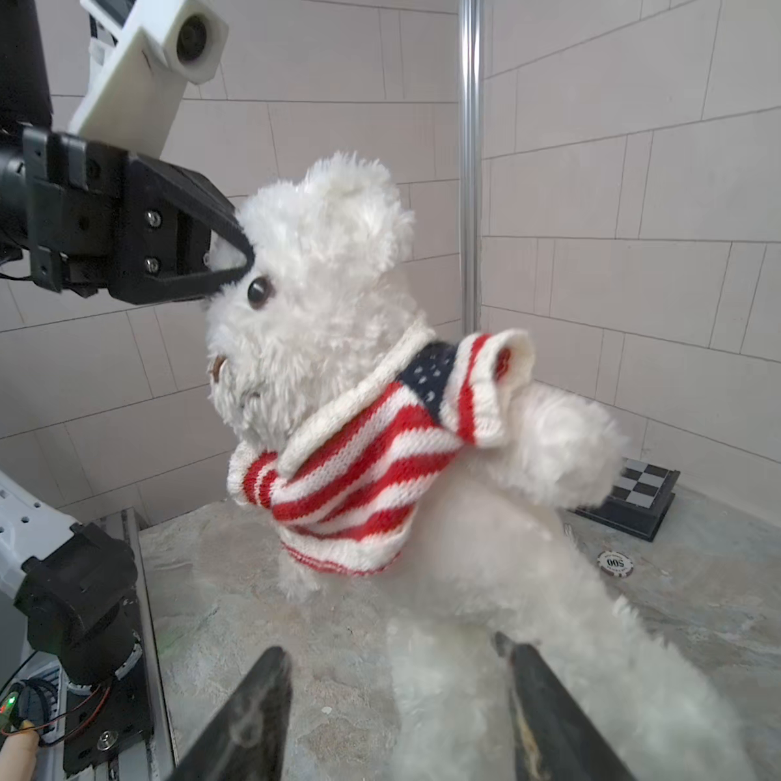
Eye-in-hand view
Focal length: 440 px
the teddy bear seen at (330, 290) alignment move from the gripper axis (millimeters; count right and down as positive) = -24, -49
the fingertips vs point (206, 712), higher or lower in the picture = higher
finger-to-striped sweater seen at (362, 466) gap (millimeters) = 93
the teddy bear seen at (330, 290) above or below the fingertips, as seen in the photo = above
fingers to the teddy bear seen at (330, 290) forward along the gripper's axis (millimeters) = 134
